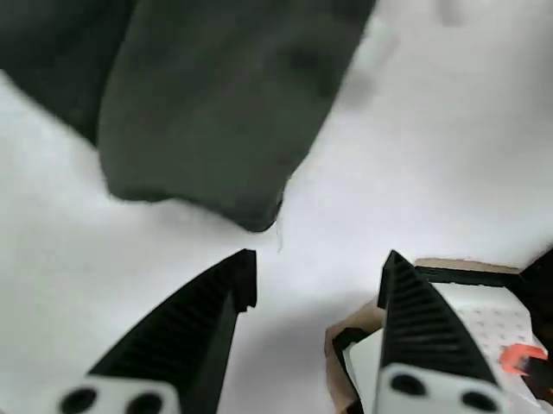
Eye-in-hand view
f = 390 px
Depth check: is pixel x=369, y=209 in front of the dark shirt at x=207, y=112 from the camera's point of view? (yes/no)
no
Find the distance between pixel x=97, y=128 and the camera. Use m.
Looks like 0.160 m.
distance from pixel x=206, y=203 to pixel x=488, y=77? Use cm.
roughly 12.9 cm
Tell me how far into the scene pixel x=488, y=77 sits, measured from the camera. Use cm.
About 15.7 cm.
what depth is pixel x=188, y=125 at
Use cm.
The camera is 15.8 cm from pixel x=188, y=125.
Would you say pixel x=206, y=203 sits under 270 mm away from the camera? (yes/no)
yes
